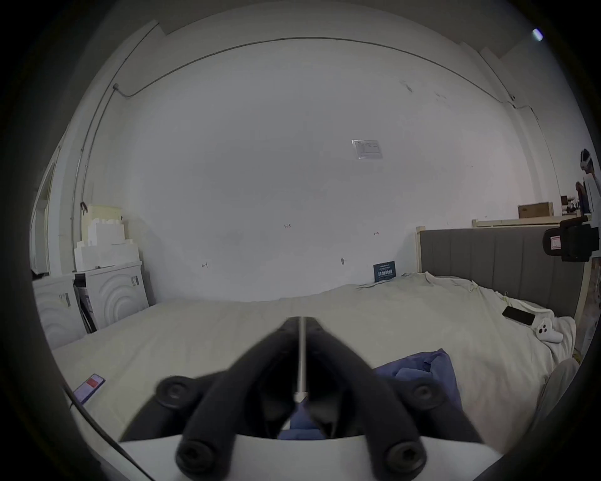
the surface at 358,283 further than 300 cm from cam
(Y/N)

N

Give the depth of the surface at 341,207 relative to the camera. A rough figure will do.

Approximately 117 cm

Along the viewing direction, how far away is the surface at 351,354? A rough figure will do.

Approximately 7 cm

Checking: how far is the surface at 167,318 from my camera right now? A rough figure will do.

Approximately 76 cm

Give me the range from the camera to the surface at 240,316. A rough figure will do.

Approximately 83 cm

